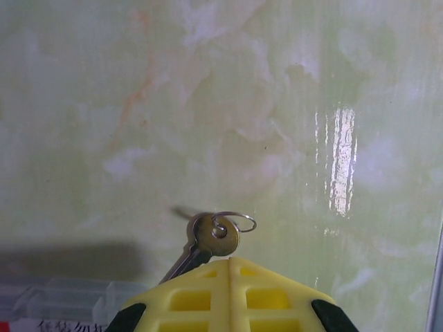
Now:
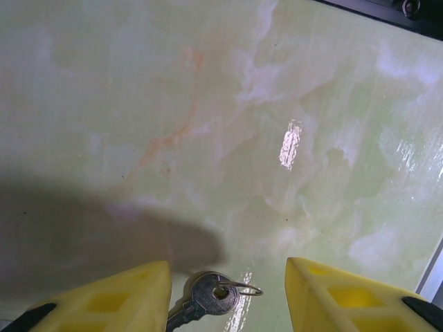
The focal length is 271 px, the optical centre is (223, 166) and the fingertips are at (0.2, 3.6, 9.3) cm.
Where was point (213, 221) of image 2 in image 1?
[195, 161]
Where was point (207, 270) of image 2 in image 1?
[203, 211]
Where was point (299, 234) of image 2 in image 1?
[283, 160]
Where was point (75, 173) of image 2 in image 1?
[74, 140]
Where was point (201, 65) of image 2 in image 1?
[148, 22]
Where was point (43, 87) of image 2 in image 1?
[37, 75]
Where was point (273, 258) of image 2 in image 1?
[262, 192]
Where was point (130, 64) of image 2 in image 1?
[94, 38]
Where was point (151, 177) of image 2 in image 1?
[133, 131]
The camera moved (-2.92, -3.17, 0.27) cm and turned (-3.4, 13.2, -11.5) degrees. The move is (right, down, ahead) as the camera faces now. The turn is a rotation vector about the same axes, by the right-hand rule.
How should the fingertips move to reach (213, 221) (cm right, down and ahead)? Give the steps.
Same point in image 1: (195, 161)
Lens distortion: small
Corrected for the turn = (195, 161) rotated by (3.4, -13.2, 11.5) degrees = (133, 132)
Parallax in y = 132 - 221 = -89 px
Pixels from centre = 132 - 166 = -34 px
Depth = (focal length * move down - pixels from centre * move ahead) / parallax = (271 * (-3.17) - (-34) * 0.27) / (-89) = (-859.07 - (-9.18)) / (-89) = -849.89 / (-89) = 9.5 cm
Right of the camera = (x - centre x) * depth / focal length = (213 - 223) * 9.5 / 271 = -0.4 cm
Down from the camera = (y - centre y) * depth / focal length = (221 - 166) * 9.5 / 271 = 1.9 cm
Offset = (right, down, depth) - fingertips = (-0.4, 1.9, 9.5) - (0.2, 3.6, 9.3) = (-0.6, -1.7, 0.2) cm
If I closed now, would that point be between the fingertips? maybe
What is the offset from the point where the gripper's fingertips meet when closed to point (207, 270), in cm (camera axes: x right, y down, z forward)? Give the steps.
Same point in image 1: (203, 211)
Lens distortion: small
Corrected for the turn = (203, 211) rotated by (3.4, -13.2, 11.5) degrees = (131, 185)
Parallax in y = 185 - 270 = -85 px
Pixels from centre = 185 - 166 = 19 px
Depth = (focal length * move down - pixels from centre * move ahead) / parallax = (271 * (-3.17) - 19 * 0.27) / (-85) = (-859.07 - 5.13) / (-85) = -864.2 / (-85) = 10.2 cm
Right of the camera = (x - centre x) * depth / focal length = (207 - 223) * 10.2 / 271 = -0.6 cm
Down from the camera = (y - centre y) * depth / focal length = (270 - 166) * 10.2 / 271 = 3.9 cm
Offset = (right, down, depth) - fingertips = (-0.6, 3.9, 10.2) - (0.2, 3.6, 9.3) = (-0.8, 0.3, 0.9) cm
If I closed now, would that point be between the fingertips? maybe
